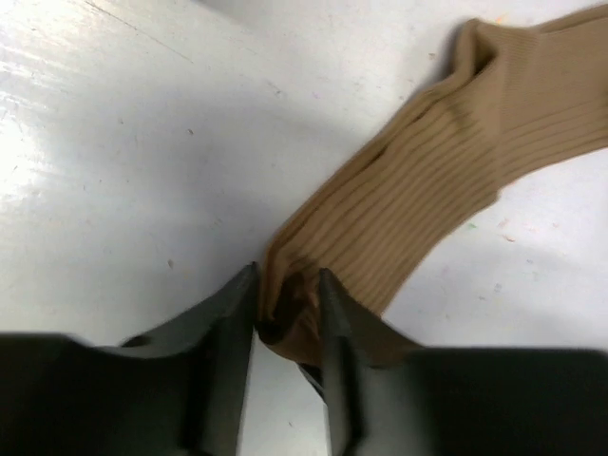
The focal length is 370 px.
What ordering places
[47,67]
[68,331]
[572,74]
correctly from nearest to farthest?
[47,67]
[68,331]
[572,74]

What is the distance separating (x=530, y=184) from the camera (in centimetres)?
23.3

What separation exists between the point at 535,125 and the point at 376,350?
0.638 ft

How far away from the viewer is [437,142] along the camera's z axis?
17.8 cm

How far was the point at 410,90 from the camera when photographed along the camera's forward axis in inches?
6.53

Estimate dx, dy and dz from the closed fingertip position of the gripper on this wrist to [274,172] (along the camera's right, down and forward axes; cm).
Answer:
(-0.6, -4.1, 0.1)

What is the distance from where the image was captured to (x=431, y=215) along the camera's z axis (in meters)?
0.194

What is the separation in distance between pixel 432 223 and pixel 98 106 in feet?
0.525

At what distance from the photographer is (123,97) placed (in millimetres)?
117

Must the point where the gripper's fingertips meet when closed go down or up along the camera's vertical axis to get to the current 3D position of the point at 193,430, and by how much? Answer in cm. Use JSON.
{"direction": "down", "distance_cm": 1.9}

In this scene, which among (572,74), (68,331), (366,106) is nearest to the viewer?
(68,331)

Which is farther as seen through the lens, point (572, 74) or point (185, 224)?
point (572, 74)

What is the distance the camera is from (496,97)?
0.178 meters

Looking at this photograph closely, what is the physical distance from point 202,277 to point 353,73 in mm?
104

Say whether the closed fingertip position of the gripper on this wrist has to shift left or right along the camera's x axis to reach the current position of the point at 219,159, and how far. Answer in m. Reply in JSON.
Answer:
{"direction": "left", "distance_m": 0.025}

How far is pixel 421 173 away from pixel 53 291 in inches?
6.37

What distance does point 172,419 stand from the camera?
59 millimetres

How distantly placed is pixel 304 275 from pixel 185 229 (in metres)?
0.056

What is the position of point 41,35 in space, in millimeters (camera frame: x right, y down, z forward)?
(-73, -55, 103)

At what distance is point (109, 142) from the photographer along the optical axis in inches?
4.73

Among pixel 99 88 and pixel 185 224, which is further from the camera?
pixel 185 224

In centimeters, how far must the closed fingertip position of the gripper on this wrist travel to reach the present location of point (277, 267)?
1.2

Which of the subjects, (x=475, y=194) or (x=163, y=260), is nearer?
(x=163, y=260)

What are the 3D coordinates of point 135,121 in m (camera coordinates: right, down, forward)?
(-0.055, -0.036, 0.121)

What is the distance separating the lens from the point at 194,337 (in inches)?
3.04

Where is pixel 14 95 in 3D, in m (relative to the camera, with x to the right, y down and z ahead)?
(-0.082, -0.039, 0.105)

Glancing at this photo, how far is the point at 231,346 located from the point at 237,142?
7.9 cm
